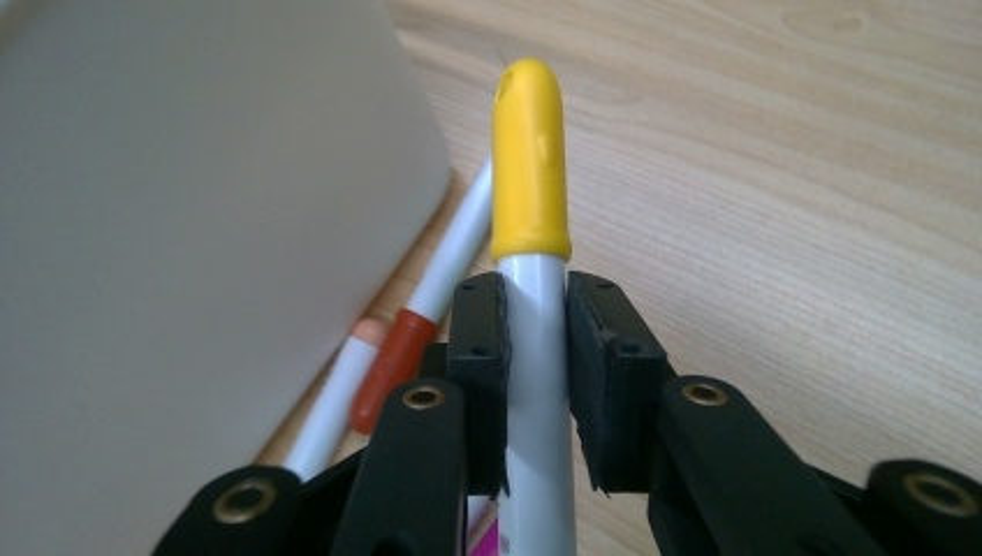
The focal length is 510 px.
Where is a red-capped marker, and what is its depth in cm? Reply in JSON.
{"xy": [394, 367], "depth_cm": 18.1}
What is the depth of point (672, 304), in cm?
17.9
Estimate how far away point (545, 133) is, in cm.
10.4
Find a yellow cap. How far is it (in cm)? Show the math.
Pixel: (531, 163)
Endpoints: (491, 160), (563, 158)
Span in pixels = √((563 − 491)² + (160 − 158)²) = 72 px
True span ≈ 1.5 cm
Distance = focal length × true span / span in pixels = 510 × 1.5 / 72 = 10.6 cm
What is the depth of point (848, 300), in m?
0.166
